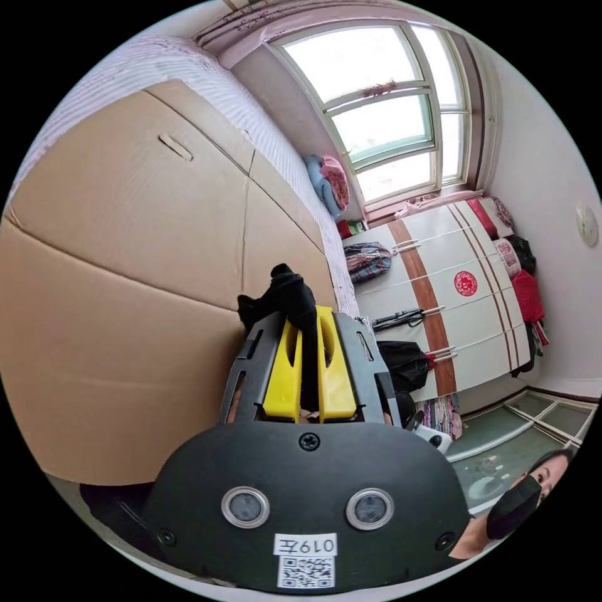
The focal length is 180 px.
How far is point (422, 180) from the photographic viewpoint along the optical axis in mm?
2623

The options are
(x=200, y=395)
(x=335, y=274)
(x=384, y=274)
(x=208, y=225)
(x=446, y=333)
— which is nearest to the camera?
(x=200, y=395)

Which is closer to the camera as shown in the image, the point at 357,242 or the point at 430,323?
the point at 430,323

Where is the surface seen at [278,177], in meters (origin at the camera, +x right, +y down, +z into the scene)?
(-0.140, -0.746, 0.866)

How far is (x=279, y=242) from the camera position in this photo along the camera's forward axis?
0.687 metres

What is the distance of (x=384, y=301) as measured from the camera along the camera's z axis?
2.607 metres

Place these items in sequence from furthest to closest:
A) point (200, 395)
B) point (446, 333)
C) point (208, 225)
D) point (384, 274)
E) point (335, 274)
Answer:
point (384, 274) > point (446, 333) > point (335, 274) > point (208, 225) > point (200, 395)

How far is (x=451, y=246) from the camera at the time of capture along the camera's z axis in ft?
7.220

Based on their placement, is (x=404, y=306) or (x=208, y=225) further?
(x=404, y=306)

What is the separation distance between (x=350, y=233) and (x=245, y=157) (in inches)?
113.63

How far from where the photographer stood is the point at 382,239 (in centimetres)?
283.8

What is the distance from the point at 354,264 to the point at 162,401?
9.266 feet

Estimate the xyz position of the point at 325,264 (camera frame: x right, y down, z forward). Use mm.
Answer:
(160, -286, 1205)

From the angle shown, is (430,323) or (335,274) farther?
(430,323)

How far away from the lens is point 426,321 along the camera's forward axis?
219.8 cm

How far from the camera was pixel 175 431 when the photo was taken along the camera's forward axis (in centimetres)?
18.5

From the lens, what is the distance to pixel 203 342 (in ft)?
0.962

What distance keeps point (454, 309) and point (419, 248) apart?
114.3 centimetres

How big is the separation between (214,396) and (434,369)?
272.6cm

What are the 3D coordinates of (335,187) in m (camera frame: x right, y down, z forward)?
(0.401, -1.434, 1.848)

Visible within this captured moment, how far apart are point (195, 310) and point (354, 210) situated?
342.9 cm

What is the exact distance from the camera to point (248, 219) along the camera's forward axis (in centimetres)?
52.9

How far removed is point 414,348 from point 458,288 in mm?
1181
